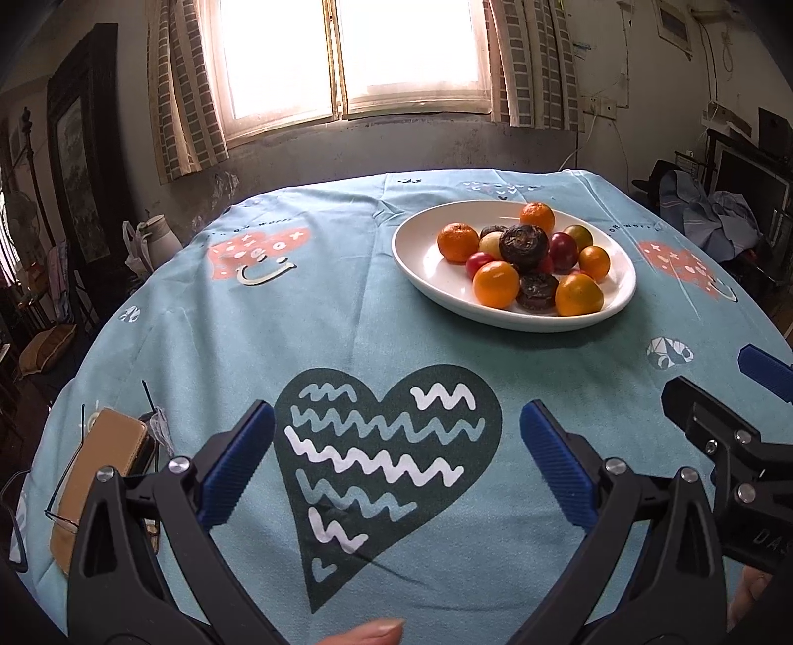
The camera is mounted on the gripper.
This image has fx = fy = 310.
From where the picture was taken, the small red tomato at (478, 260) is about 26.6 cm away.
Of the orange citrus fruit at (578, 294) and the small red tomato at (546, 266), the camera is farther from the small red tomato.
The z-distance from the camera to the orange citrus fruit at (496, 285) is 22.7 cm.
